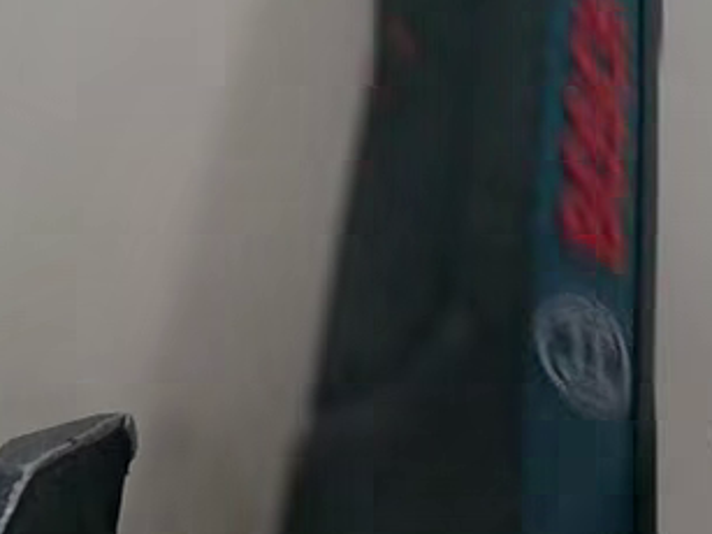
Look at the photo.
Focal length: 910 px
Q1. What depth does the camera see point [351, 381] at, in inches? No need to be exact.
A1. 4 inches.

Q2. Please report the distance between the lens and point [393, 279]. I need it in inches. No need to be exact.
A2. 4 inches.

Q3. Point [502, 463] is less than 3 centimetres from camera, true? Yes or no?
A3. No.

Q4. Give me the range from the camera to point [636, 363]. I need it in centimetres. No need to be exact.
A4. 9 centimetres.

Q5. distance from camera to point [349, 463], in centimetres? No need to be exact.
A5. 9 centimetres.

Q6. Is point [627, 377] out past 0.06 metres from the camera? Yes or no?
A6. Yes.

